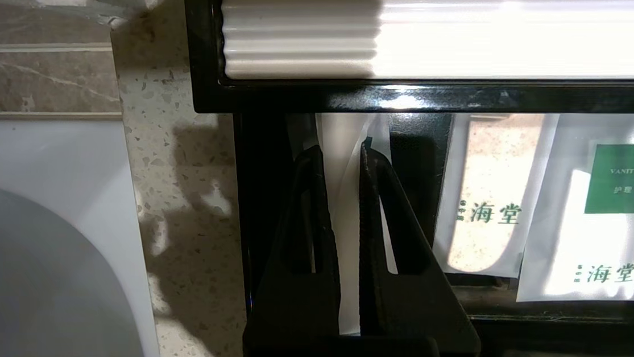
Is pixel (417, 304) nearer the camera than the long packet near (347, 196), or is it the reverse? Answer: pixel (417, 304)
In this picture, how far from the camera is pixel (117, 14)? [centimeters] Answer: 14.5
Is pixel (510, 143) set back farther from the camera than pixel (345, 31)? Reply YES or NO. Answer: YES
